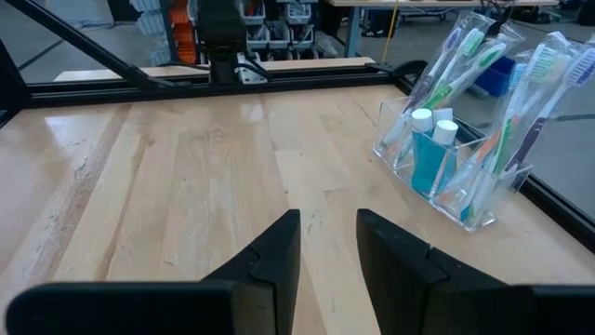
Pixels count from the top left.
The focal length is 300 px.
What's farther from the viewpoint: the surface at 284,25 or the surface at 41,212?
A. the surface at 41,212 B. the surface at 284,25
B
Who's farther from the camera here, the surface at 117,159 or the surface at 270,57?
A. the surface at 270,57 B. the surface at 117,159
A
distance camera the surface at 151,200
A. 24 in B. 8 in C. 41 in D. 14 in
D
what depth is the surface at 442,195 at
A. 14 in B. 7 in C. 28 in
A
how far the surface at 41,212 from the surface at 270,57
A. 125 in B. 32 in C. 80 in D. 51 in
C
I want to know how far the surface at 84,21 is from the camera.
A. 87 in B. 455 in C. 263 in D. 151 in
D
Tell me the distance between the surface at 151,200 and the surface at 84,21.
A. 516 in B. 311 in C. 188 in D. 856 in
C
